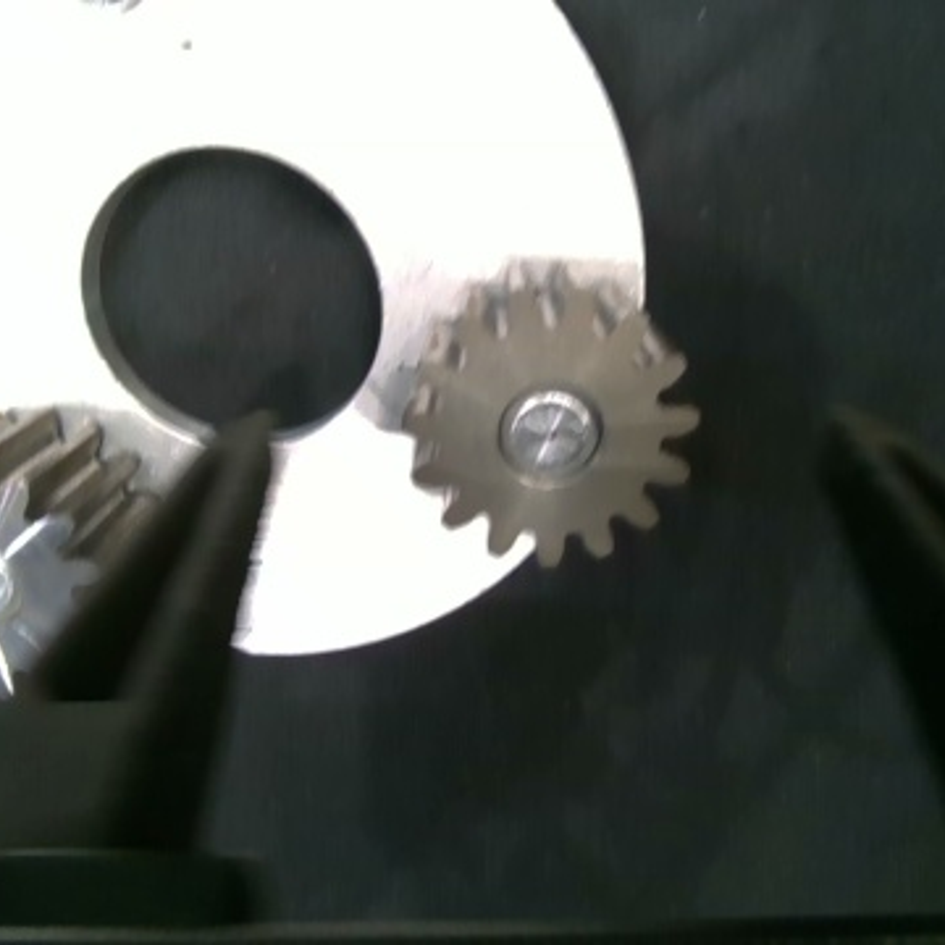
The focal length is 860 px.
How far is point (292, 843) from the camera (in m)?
0.20
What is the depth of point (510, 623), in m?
0.17
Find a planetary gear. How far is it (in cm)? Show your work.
Position in the image: (552, 431)
Edge pixels: (431, 349), (656, 484)
Apparent size = sqrt((656 - 431)^2 + (484 - 349)^2) = 262 px
True size ≈ 4.0 cm
Depth = focal length * true size / apparent size = 860 * 4.0 / 262 = 13.1 cm
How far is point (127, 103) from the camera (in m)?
0.13
